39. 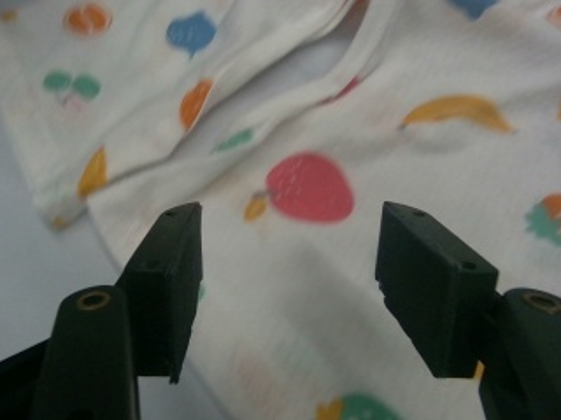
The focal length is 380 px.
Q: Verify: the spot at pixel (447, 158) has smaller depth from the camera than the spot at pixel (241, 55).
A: yes
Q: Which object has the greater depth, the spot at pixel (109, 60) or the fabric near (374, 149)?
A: the spot at pixel (109, 60)
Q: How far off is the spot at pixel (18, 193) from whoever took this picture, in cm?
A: approx. 16.4 cm
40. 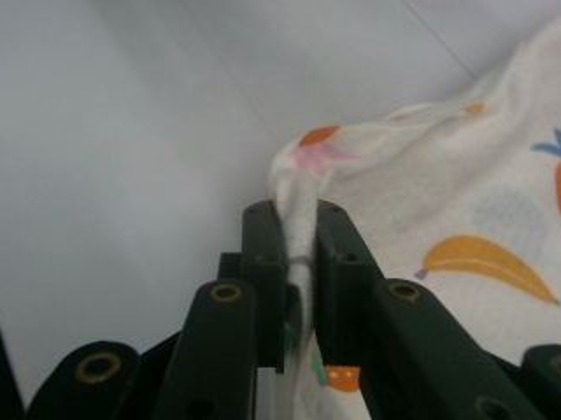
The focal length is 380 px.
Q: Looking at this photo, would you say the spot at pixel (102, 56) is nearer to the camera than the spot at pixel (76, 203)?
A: no
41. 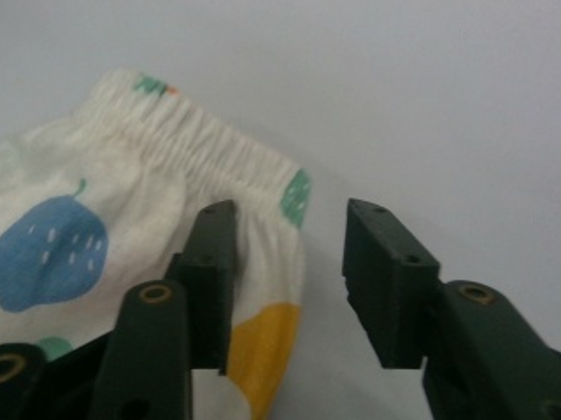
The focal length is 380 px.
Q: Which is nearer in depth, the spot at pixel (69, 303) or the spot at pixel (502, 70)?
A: the spot at pixel (69, 303)
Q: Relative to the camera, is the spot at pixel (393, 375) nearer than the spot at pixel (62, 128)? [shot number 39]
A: yes
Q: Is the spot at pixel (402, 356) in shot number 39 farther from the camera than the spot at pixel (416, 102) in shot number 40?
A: no
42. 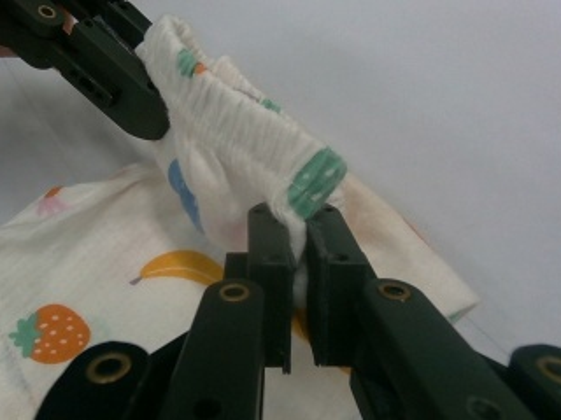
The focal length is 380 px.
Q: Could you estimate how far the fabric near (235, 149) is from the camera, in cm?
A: approx. 9.2 cm
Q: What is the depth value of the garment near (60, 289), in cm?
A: approx. 16.1 cm
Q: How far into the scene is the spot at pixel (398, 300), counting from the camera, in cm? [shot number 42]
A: approx. 7.1 cm
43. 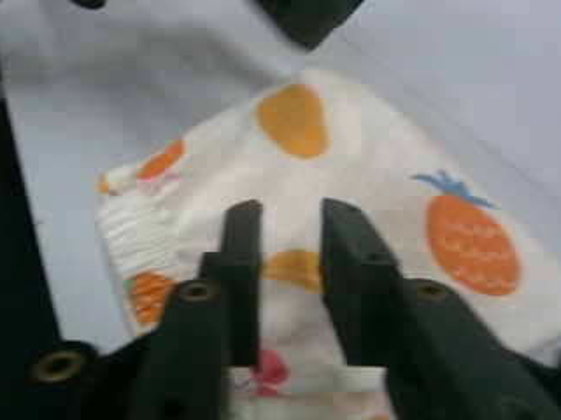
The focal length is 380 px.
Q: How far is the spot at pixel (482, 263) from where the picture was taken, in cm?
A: approx. 12.1 cm
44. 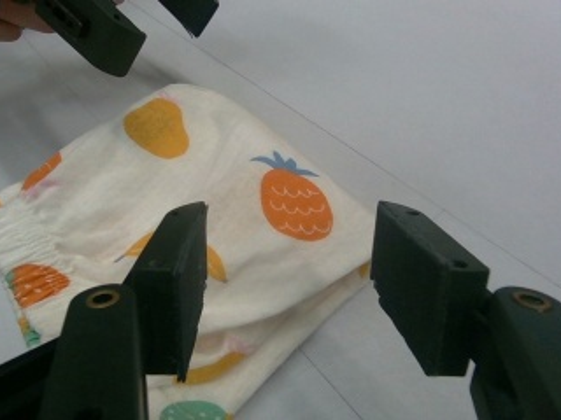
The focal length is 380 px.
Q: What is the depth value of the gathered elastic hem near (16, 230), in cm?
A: approx. 14.4 cm
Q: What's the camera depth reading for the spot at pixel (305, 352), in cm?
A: approx. 14.8 cm
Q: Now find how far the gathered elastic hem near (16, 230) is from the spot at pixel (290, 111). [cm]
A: approx. 15.6 cm
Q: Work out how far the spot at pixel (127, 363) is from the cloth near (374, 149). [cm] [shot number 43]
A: approx. 11.6 cm
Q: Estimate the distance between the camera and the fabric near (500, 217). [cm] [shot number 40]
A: approx. 12.2 cm
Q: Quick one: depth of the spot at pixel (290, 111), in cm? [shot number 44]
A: approx. 23.1 cm
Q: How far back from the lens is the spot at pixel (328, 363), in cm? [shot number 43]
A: approx. 10.4 cm
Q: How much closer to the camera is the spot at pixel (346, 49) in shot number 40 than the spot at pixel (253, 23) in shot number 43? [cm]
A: 8.6 cm
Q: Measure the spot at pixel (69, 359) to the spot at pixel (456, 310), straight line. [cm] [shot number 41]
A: approx. 6.4 cm
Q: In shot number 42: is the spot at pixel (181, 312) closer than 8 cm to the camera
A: no
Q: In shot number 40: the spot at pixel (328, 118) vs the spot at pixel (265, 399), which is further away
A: the spot at pixel (328, 118)
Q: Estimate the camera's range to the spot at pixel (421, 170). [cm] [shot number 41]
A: approx. 14.6 cm
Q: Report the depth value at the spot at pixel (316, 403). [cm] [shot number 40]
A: approx. 8.9 cm
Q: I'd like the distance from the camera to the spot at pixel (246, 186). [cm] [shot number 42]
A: approx. 9.4 cm
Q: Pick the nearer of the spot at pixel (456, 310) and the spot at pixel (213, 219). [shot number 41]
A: the spot at pixel (456, 310)
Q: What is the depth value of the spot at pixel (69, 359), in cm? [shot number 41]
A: approx. 5.8 cm
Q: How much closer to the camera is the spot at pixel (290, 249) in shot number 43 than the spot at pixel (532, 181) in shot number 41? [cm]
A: 2.2 cm
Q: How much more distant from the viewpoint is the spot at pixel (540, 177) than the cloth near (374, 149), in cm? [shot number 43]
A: approx. 2.6 cm
